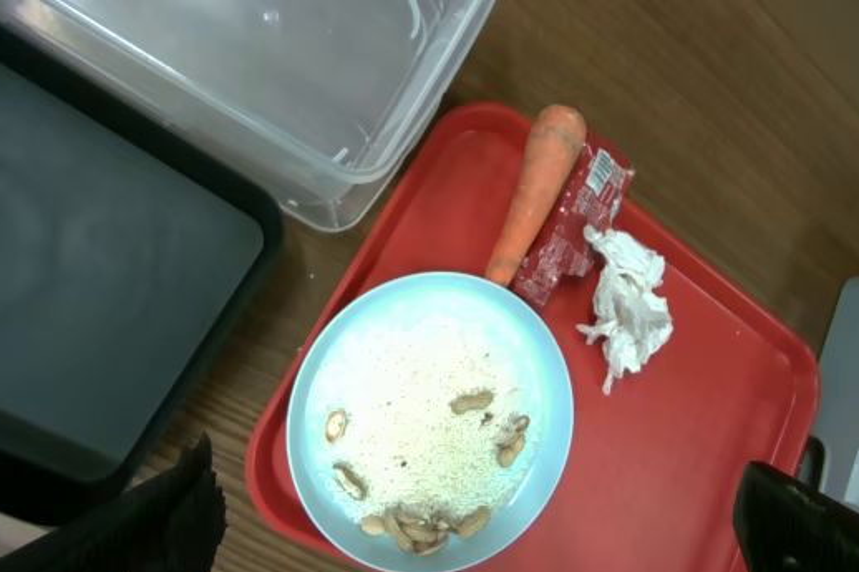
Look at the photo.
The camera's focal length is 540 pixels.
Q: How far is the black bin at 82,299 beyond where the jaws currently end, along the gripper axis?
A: About 181 mm, forward only.
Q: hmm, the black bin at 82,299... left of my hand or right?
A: I'd say left.
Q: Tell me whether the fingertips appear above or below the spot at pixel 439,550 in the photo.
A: In the photo, the fingertips are above the spot at pixel 439,550.
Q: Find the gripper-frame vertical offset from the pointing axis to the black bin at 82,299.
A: Move 51 mm down.
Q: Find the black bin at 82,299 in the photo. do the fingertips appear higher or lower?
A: In the photo, the fingertips appear lower than the black bin at 82,299.
